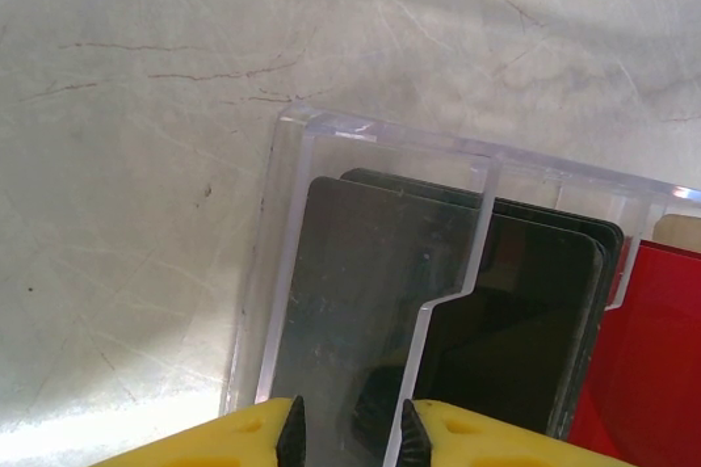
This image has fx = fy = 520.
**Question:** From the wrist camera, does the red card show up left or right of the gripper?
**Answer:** right

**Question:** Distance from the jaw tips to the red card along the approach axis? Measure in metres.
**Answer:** 0.012

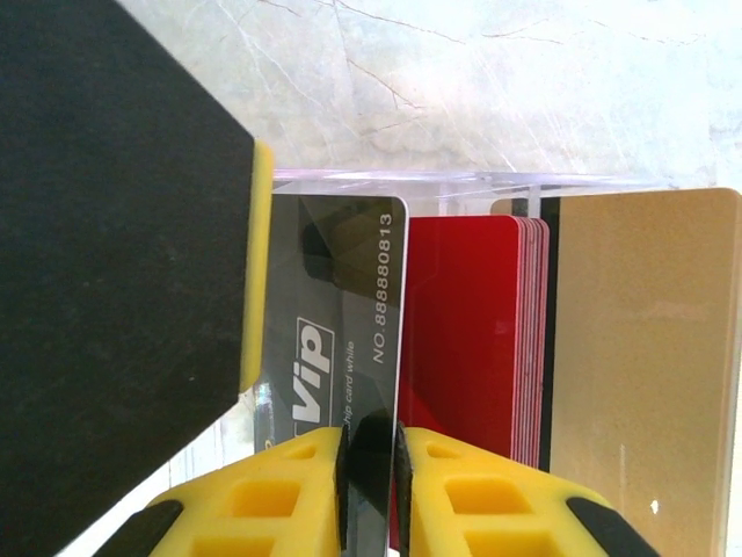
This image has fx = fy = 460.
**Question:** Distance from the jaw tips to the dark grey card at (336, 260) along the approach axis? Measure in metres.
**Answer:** 0.014

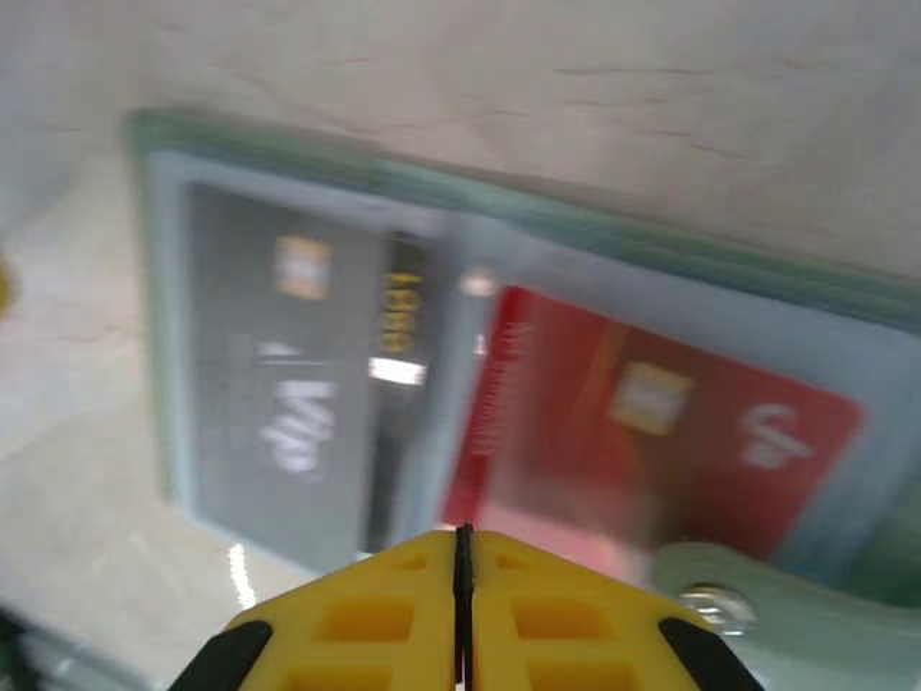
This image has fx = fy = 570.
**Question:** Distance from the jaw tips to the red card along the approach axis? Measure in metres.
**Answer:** 0.011

